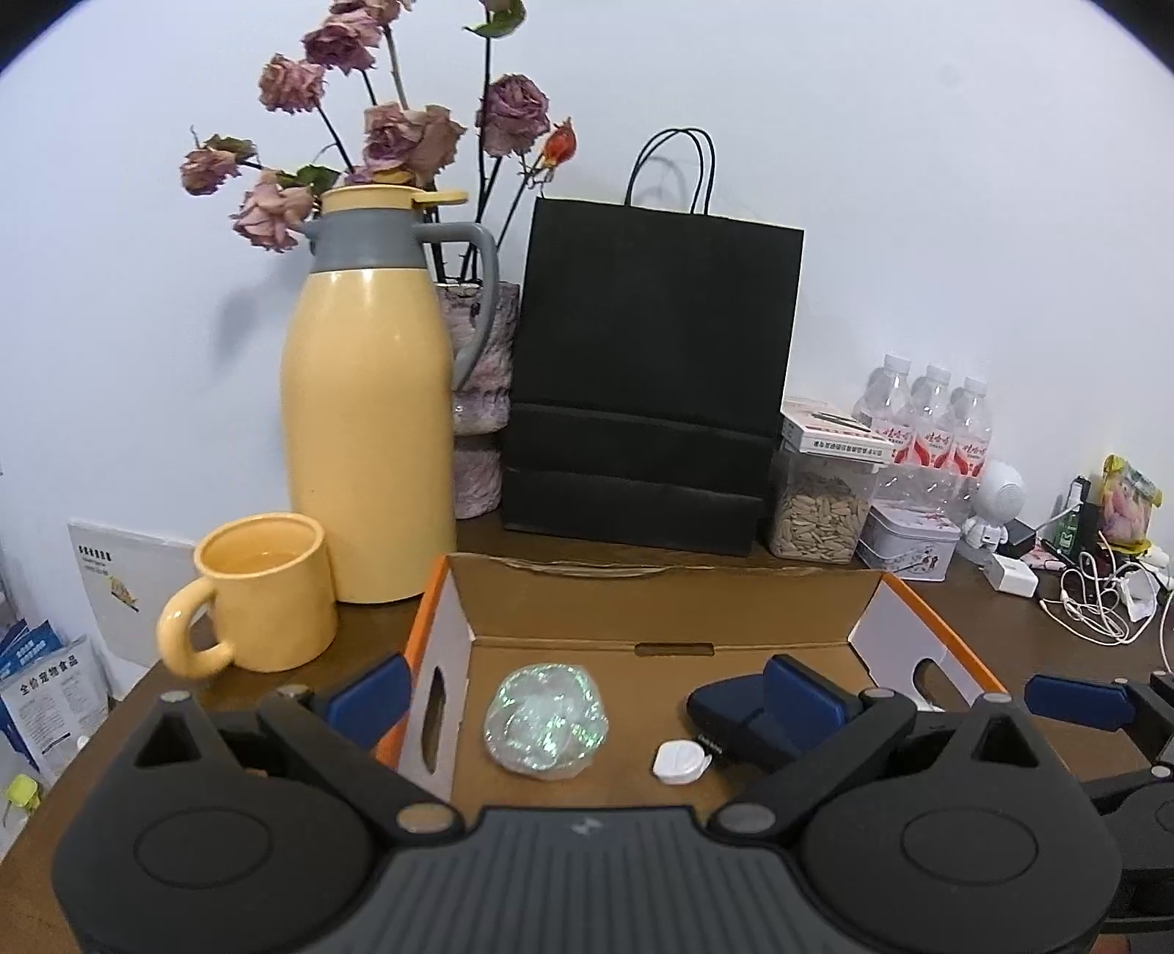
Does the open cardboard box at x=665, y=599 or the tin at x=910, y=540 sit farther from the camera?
tin
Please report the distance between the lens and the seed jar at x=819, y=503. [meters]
0.509
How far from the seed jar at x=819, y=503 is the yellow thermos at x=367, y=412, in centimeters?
41.7
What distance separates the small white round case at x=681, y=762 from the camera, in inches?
10.7
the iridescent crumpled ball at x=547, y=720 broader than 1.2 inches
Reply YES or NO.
YES
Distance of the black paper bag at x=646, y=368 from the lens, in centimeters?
48.2
